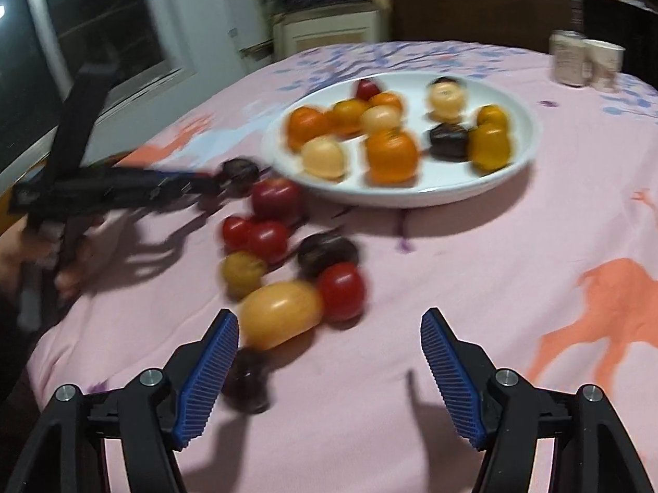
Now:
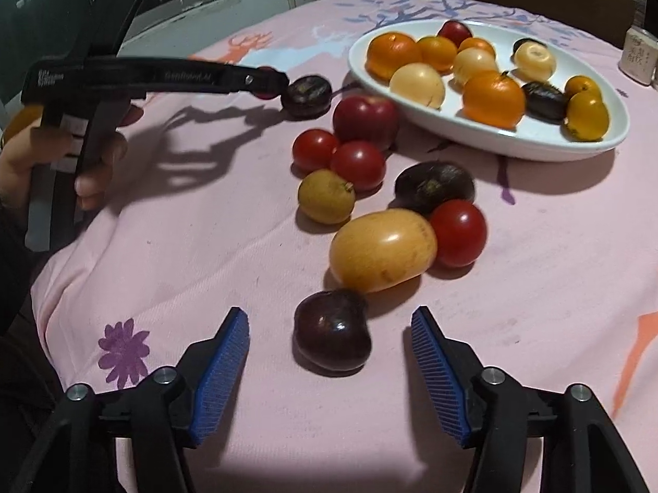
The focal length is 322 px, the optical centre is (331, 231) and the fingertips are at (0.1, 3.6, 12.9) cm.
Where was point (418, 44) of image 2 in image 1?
[326, 114]
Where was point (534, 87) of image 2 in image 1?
[438, 131]
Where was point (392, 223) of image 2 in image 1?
[274, 294]
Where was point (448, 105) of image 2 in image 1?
[356, 167]
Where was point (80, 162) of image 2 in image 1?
[59, 261]
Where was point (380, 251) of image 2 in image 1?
[263, 318]
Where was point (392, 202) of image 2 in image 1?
[296, 270]
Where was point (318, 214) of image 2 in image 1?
[238, 288]
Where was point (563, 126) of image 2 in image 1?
[467, 162]
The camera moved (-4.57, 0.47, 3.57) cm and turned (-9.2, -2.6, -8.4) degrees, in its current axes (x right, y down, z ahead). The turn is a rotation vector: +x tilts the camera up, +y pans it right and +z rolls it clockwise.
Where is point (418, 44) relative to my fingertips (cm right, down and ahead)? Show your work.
Match in image 1: (326, 114)
Lens distortion: too large to triangulate
Estimated depth ≈ 24.9 cm
Right of the camera ≈ 7.9 cm
Down from the camera ≈ -17.0 cm
From the fingertips = (right, down, depth) − fingertips = (7.9, -17.0, 24.9) − (0.1, 3.6, 12.9) = (7.8, -20.6, 12.0) cm
If I closed now, would that point be between the fingertips? no
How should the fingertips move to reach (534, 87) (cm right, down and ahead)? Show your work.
Match in image 1: (438, 131)
Lens distortion: too large to triangulate
Estimated depth ≈ 19.7 cm
Right of the camera ≈ 16.0 cm
Down from the camera ≈ -11.3 cm
From the fingertips = (right, down, depth) − fingertips = (16.0, -11.3, 19.7) − (0.1, 3.6, 12.9) = (15.9, -14.9, 6.8) cm
If I closed now, would that point be between the fingertips? no
